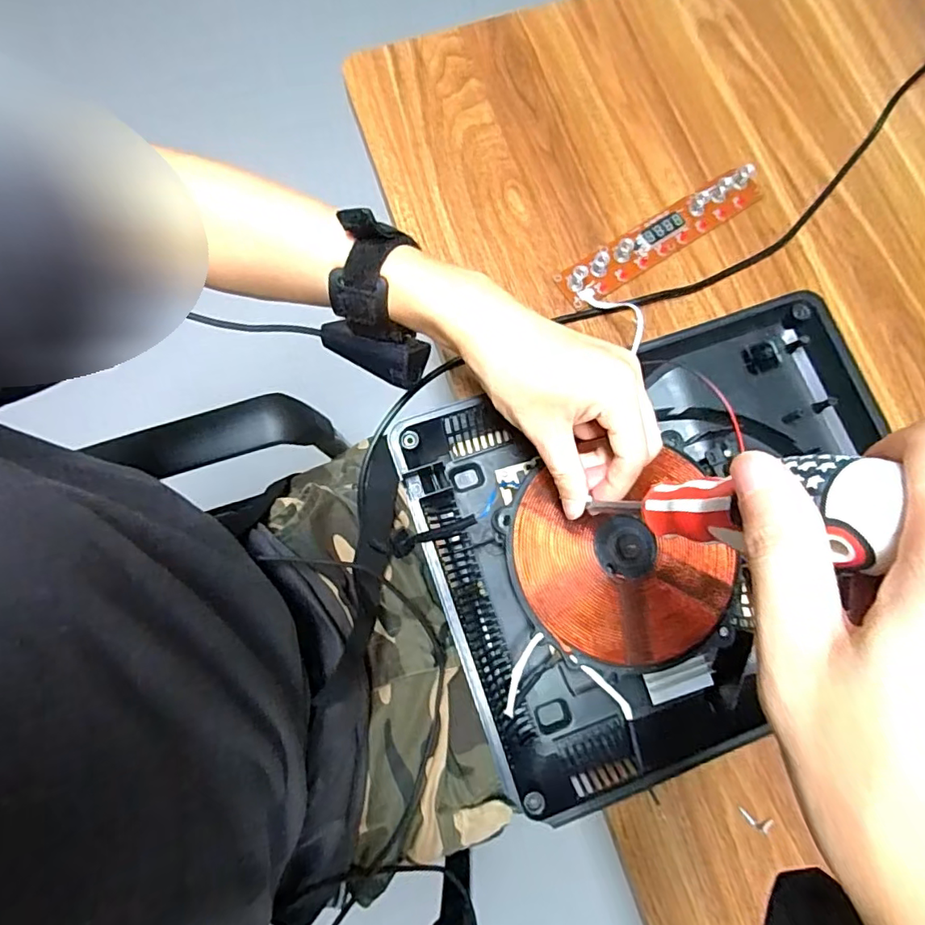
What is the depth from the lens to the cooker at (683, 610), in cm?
38.8
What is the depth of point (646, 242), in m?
0.463
